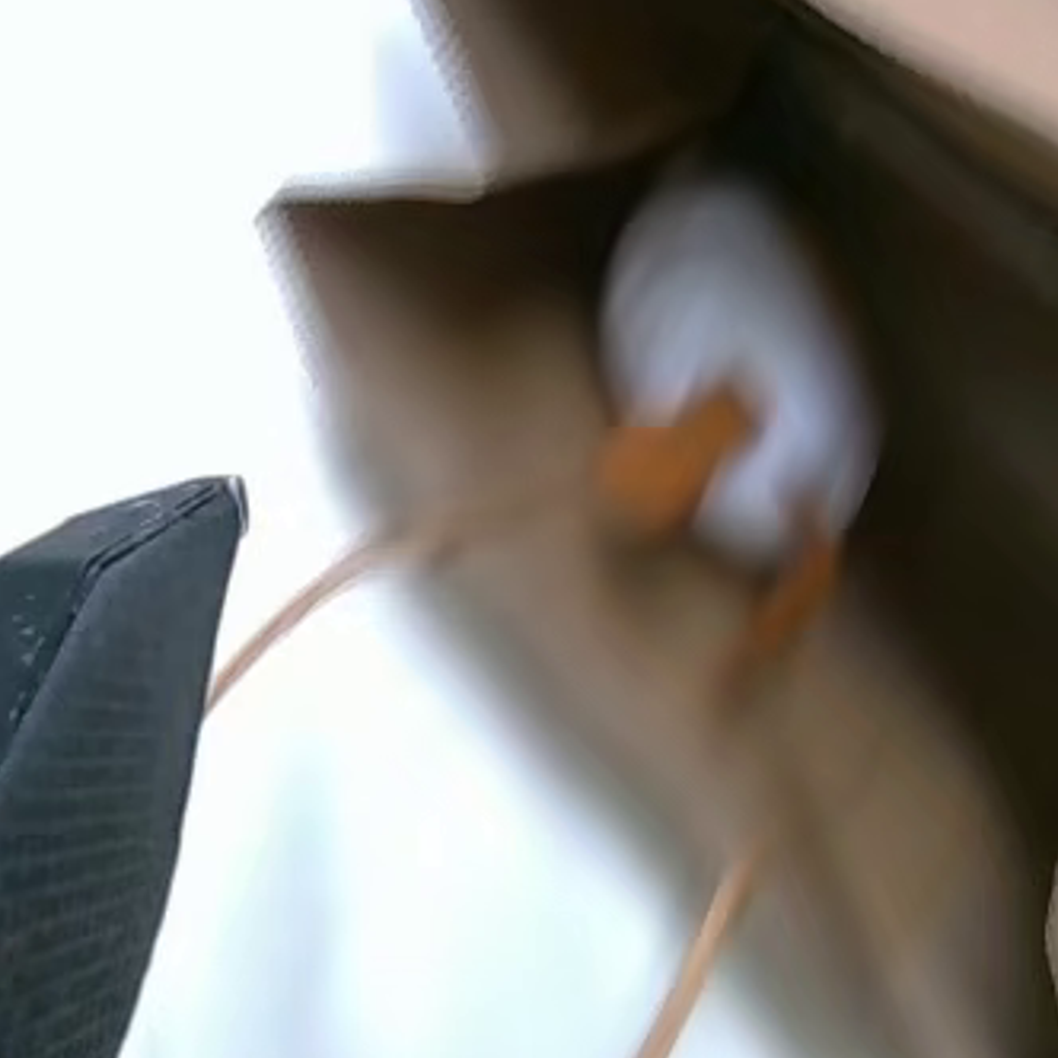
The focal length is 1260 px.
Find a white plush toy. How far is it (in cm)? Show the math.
Location: (731, 361)
Opposite edges: (613, 395), (871, 395)
Span in pixels = 871 - 613 = 258 px
Physical span ≈ 5.0 cm
Depth = focal length · physical span / span in pixels = 1260 · 5.0 / 258 = 24.4 cm
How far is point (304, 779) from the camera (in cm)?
21.1
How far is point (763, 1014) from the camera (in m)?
0.206
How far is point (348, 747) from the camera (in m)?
0.216
